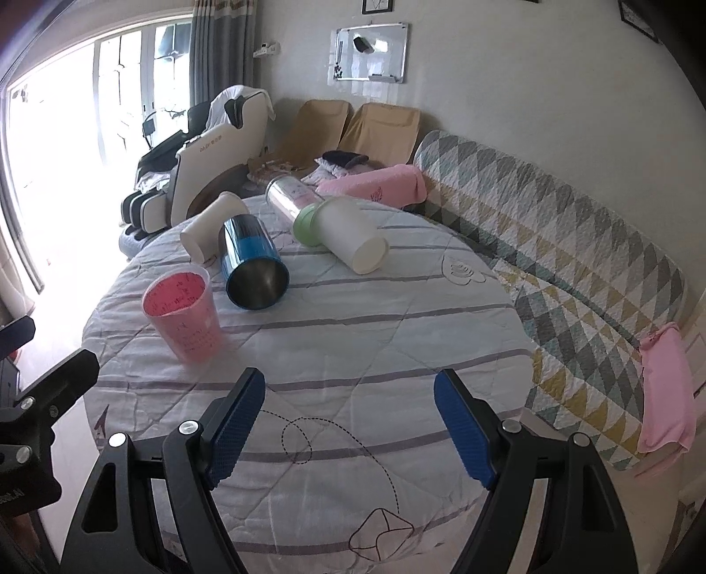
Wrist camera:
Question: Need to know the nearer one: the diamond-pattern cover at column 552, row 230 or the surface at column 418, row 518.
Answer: surface at column 418, row 518

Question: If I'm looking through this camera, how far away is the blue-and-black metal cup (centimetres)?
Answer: 24.3

